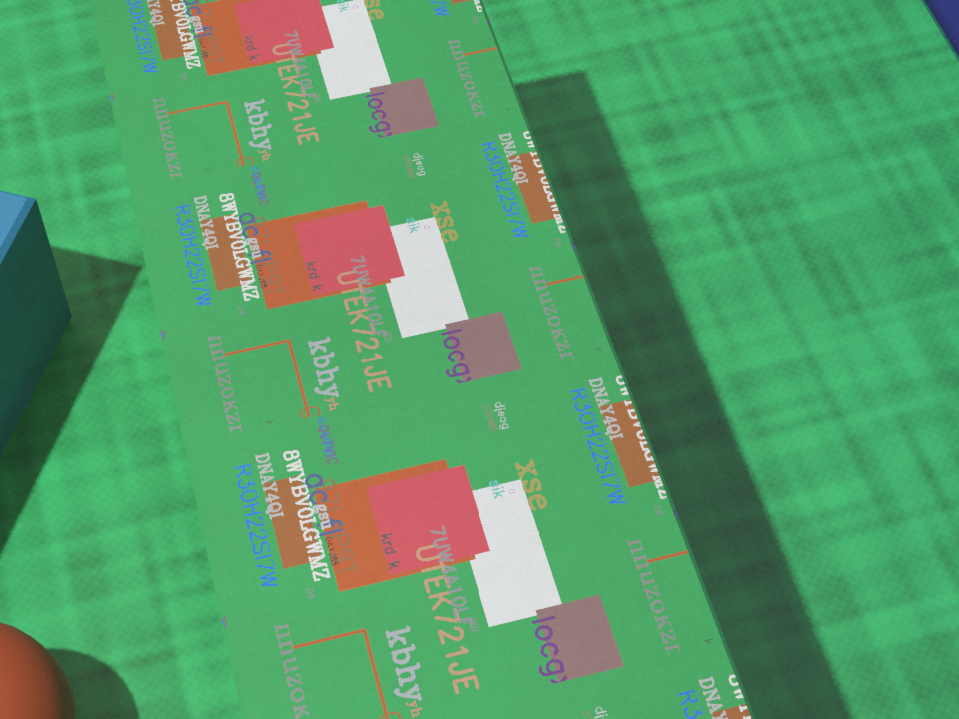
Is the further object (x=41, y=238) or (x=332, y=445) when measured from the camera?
(x=41, y=238)

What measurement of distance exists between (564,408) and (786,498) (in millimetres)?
91

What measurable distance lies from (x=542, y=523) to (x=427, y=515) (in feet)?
0.063

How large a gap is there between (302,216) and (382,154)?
0.068ft

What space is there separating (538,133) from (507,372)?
0.141 meters

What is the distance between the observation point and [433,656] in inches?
11.91

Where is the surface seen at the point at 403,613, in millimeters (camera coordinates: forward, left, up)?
(307, 12, -41)

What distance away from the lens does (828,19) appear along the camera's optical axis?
0.484 m

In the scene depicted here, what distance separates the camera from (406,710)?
297mm

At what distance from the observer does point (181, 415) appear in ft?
1.081

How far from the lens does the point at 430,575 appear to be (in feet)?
1.020

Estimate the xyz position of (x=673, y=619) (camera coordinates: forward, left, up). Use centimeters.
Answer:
(30.6, -3.1, -4.2)

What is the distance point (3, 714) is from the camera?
0.337m

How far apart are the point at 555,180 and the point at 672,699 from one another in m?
0.183

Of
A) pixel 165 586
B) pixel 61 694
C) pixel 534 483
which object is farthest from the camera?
pixel 165 586

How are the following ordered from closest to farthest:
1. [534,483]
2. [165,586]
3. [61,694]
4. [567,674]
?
[567,674] < [534,483] < [61,694] < [165,586]

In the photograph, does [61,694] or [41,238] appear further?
[41,238]

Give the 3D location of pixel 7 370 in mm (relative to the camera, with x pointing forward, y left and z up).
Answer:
(402, 99, -2)

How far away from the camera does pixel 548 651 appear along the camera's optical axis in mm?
303

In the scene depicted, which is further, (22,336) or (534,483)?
(22,336)

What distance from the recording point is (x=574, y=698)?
0.298m

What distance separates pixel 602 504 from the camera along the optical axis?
12.54 inches

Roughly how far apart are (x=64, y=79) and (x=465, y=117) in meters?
0.147
